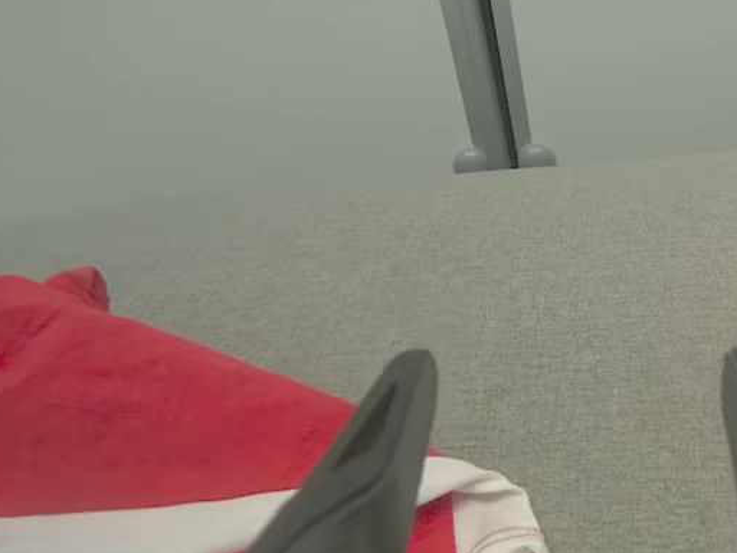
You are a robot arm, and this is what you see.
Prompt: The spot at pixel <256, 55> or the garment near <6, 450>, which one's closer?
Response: the garment near <6, 450>

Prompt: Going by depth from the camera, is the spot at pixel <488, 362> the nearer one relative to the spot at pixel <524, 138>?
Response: yes

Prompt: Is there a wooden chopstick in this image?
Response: no

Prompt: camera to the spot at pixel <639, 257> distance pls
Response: approx. 31.7 centimetres

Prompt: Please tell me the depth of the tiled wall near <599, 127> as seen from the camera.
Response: tiled wall not found

